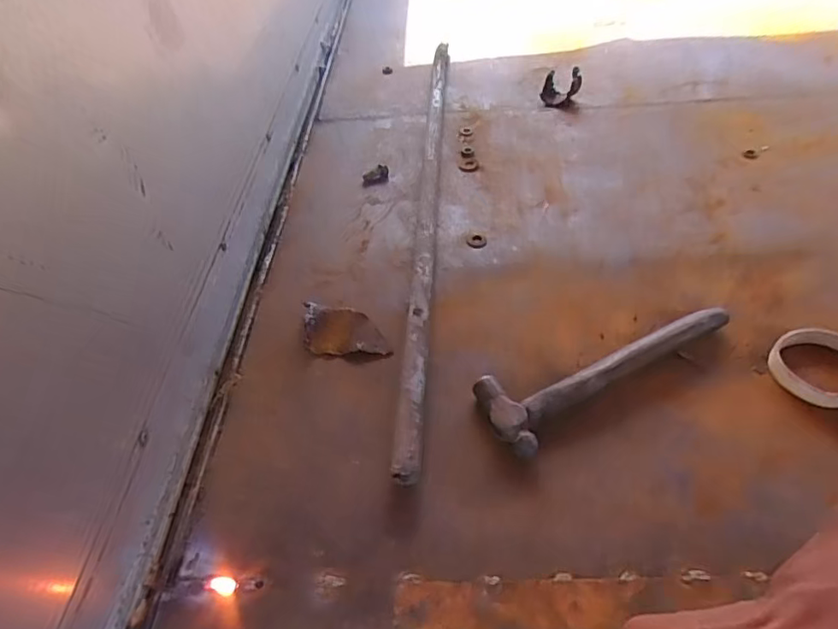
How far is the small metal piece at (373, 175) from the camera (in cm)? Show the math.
Edge pixels: (362, 176), (388, 176)
Real span parallel to the image plane: about 4.0 cm
Apparent span = 388 - 362 = 26 px
Focal length: about 550 px
Distance from the camera = focal length * real span / apparent span = 550 * 4.0 / 26 = 84.6 cm
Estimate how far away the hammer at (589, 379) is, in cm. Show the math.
Edge pixels: (473, 395), (729, 318)
Real span parallel to the image plane: about 27.6 cm
Apparent span = sqrt((729 - 473)^2 + (395 - 318)^2) = 267 px
Distance from the camera = focal length * real span / apparent span = 550 * 27.6 / 267 = 56.9 cm
